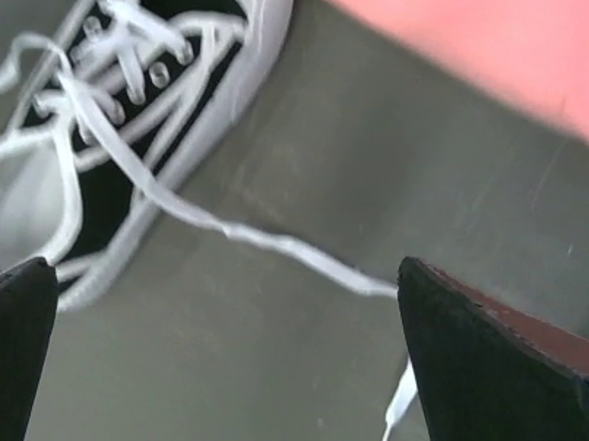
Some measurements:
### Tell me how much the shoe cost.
I can't tell the shoe's price from a photo.

### how far do I still have to push forward to be even with the shoe at <123, 86>
Answer in cm. Roughly is fine. Just the number.
13

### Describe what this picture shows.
A black and white shoe sits on a dull grey surface with a white lace stretching from it toward a dark gripper finger, with another dark finger at the left edge and a pinkish-red area in the top right corner.

### Does the end effector need a leftward or rightward shift to align with the shoe at <123, 86>?
left

